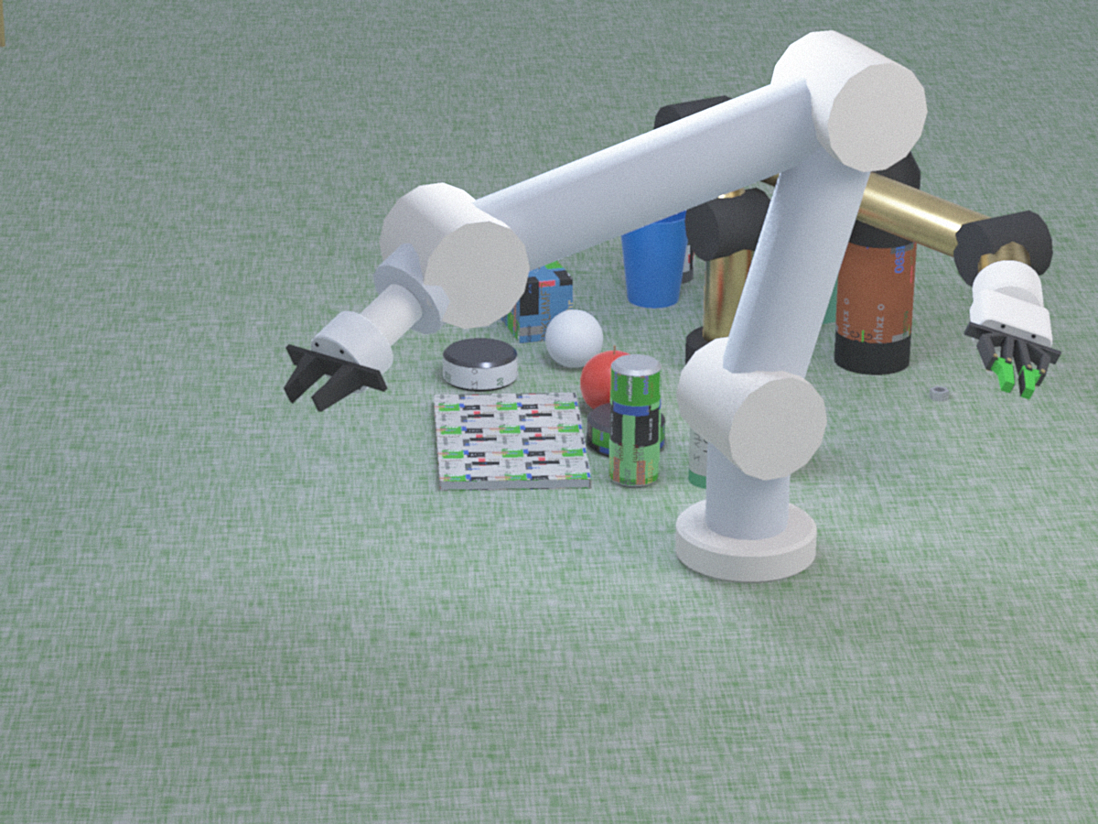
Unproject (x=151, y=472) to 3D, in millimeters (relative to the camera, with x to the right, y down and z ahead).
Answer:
(-422, 65, 3279)

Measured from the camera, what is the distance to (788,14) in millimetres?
4933

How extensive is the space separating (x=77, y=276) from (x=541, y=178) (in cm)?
105.7

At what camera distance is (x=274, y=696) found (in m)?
2.83

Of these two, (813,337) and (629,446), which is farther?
(629,446)

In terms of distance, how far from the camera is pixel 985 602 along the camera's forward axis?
118.71 inches

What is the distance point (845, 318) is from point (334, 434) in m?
0.61

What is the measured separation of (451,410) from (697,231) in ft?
1.16

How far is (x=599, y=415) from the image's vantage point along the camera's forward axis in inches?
131.67

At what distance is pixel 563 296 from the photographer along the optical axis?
361.9 centimetres

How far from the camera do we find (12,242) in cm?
392.8

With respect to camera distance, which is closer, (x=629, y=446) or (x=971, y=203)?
(x=629, y=446)

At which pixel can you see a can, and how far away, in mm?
(635,420), 3220 mm

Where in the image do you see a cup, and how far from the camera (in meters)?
(655, 262), 3.705 meters

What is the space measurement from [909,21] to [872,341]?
148.5 cm

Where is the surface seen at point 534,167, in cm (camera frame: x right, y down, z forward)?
(-1.9, -33.5, 422.1)

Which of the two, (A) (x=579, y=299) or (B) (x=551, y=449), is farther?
(A) (x=579, y=299)

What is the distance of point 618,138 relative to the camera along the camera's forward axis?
4.34 metres

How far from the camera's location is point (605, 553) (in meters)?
3.11
